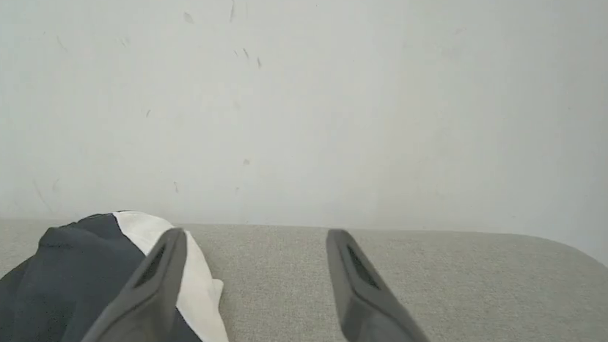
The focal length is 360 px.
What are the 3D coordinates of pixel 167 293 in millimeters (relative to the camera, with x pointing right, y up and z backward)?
(-33, -29, -82)

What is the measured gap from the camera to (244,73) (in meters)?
0.525

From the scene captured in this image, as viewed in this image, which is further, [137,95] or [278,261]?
[137,95]

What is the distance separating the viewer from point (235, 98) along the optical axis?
539 millimetres

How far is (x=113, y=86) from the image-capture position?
1.744 ft

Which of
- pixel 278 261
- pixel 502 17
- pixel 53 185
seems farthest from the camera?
pixel 53 185

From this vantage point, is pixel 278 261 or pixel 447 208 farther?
pixel 447 208

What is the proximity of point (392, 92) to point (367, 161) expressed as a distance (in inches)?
4.21

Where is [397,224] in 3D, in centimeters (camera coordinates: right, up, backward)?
(15.2, -9.0, -61.7)

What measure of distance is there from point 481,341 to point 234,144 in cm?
41.0

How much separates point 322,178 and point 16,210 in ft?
1.876

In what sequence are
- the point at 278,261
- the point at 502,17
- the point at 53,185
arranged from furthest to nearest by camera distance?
the point at 53,185
the point at 502,17
the point at 278,261

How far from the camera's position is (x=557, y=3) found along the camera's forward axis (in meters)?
0.493

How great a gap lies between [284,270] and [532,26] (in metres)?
0.445

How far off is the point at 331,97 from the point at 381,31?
0.106m

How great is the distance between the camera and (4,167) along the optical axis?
22.90 inches

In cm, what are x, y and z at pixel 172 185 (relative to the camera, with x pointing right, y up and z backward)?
(-22.3, -2.4, -59.3)

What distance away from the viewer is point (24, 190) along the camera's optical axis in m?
0.598

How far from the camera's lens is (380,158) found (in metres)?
0.574

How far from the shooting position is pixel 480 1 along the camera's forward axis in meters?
0.492

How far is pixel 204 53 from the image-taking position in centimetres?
51.5

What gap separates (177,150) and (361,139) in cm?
28.9

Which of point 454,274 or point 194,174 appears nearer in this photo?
point 454,274
